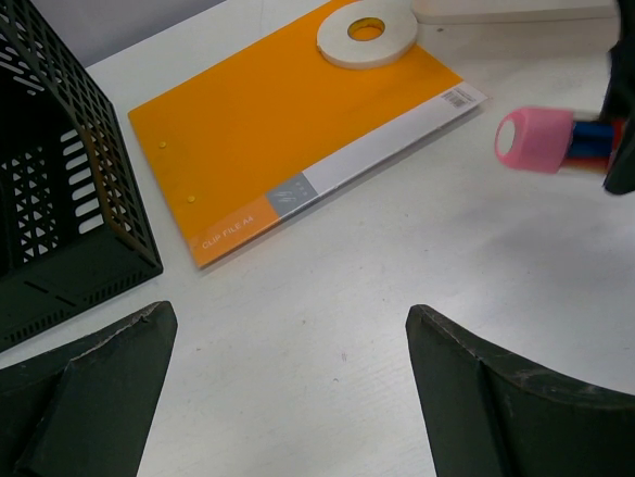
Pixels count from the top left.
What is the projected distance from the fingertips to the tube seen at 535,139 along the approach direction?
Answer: Around 6.1in forward.
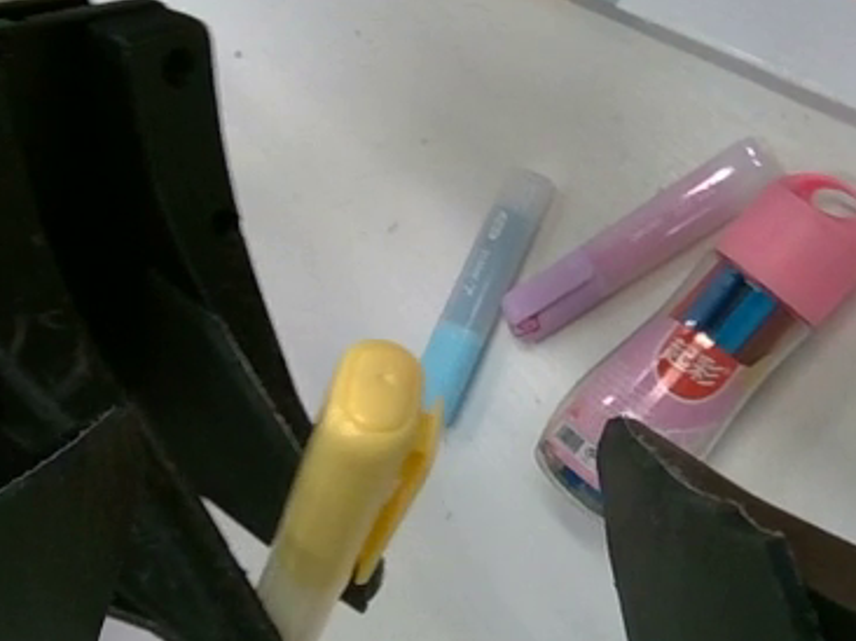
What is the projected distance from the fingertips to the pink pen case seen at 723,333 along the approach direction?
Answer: Around 4.1in forward.
